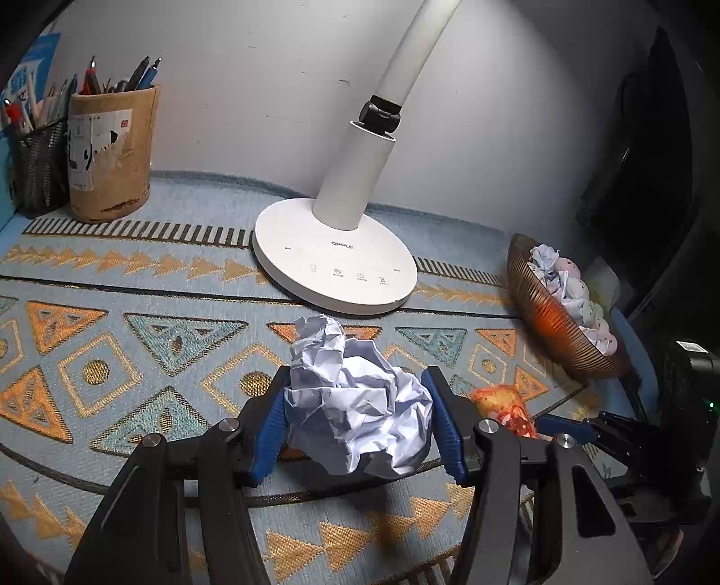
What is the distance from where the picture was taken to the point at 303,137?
0.264 m

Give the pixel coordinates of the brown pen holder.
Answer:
[110, 153]

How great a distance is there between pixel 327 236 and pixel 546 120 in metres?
0.400

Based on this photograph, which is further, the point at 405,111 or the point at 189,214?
the point at 405,111

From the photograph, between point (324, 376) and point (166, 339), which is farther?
point (166, 339)

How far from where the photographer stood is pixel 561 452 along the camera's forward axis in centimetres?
5.6

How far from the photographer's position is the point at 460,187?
0.363 meters

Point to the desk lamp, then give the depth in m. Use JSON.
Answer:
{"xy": [335, 270], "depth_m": 0.218}

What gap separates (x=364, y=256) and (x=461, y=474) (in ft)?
0.681

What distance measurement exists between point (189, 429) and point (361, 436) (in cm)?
9.2

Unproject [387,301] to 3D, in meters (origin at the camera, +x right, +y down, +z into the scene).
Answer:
(0.023, 0.001, 0.217)

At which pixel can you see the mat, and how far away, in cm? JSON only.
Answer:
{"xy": [135, 288], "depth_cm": 14.8}

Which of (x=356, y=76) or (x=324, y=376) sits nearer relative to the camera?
(x=324, y=376)

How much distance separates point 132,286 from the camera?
14.7 centimetres

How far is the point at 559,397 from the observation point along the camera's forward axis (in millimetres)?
246

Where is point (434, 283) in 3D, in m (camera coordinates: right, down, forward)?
(0.086, -0.020, 0.302)

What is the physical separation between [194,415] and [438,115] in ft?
1.236

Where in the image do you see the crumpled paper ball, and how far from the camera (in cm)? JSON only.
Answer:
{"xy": [360, 405], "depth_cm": 8.4}

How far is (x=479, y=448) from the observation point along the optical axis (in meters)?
0.068

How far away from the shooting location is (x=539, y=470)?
60 millimetres

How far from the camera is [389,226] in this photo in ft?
1.169
